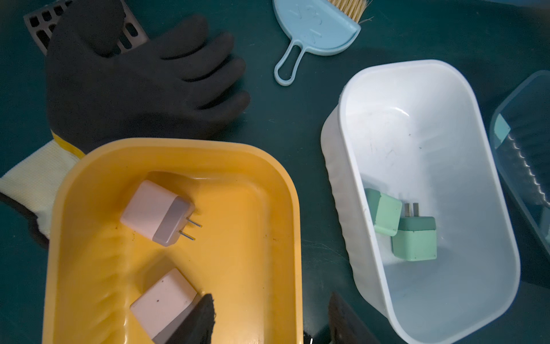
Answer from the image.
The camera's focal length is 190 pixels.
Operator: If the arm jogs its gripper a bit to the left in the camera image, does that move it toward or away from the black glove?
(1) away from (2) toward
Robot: 2
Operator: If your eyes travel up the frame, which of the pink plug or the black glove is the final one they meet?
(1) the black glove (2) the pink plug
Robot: 1
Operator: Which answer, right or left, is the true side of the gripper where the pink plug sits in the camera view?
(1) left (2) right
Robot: 1
